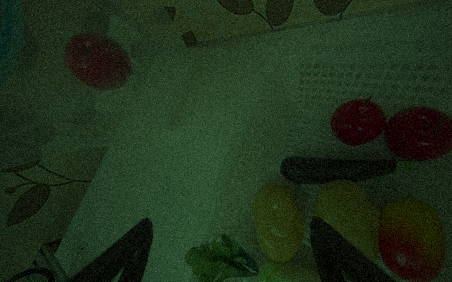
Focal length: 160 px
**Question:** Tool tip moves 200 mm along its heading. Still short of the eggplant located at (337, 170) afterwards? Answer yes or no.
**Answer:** No.

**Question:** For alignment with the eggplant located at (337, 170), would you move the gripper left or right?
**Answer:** Right.

